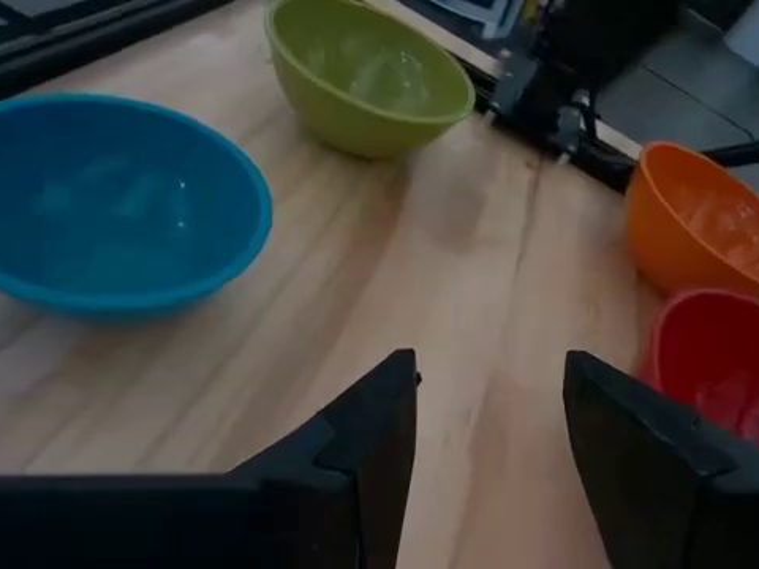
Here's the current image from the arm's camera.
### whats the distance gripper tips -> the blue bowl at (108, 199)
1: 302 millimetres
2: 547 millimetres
1

